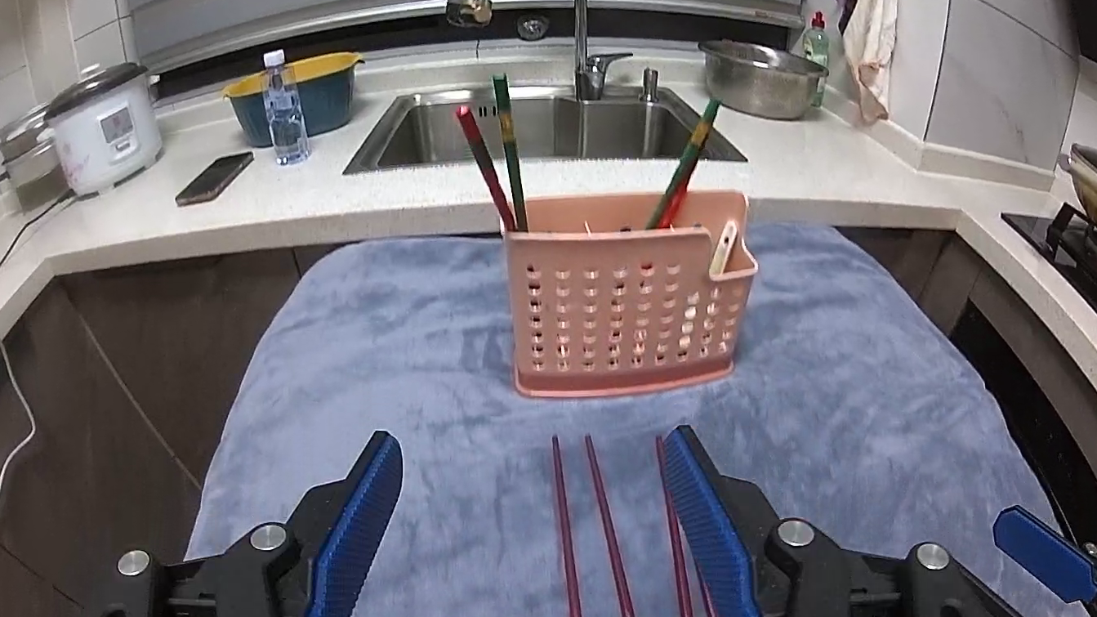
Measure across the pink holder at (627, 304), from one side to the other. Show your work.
Real span ≈ 15.7 cm
Edges: (628, 193), (640, 393)
Span in pixels = √((640 - 628)² + (393 - 193)²) = 200 px
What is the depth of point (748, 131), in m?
0.78
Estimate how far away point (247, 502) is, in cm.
31.5
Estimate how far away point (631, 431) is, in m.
0.36
